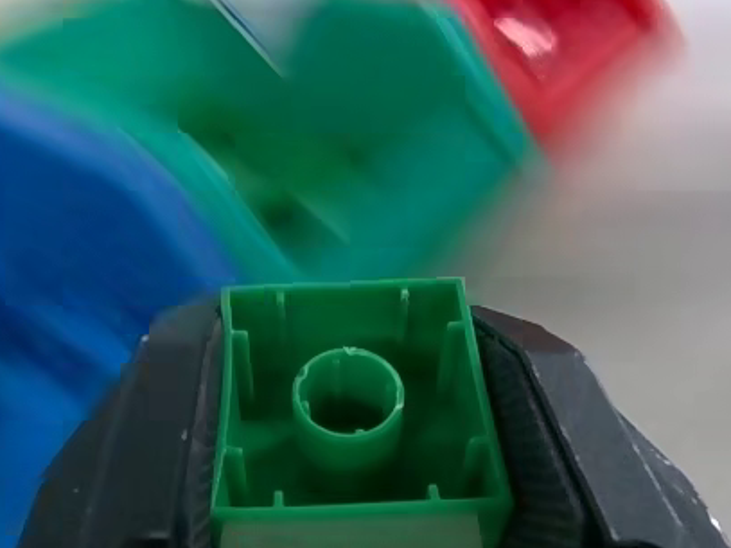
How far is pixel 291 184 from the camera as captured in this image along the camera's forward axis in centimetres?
26.3

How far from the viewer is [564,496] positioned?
0.209 feet

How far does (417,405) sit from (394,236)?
12.1 centimetres

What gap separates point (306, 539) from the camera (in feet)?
0.247

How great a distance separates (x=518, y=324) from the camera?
0.088m

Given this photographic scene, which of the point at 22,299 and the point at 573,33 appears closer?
the point at 22,299

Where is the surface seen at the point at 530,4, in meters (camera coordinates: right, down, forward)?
(0.079, -0.132, 0.352)

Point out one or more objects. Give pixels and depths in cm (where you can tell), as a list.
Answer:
- green block (351, 423)
- bins (435, 78): 24.9 cm

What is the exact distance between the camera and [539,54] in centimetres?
31.5

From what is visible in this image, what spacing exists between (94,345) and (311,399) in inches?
5.53

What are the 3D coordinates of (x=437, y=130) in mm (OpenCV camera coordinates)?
(24, -49, 244)

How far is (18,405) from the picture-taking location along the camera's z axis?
194 mm

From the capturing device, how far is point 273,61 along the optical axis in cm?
29.2

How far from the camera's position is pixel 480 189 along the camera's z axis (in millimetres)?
234

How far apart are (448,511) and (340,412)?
2.4 centimetres

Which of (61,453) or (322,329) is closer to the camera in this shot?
(61,453)

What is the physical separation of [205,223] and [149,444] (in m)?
0.112

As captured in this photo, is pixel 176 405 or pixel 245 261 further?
pixel 245 261
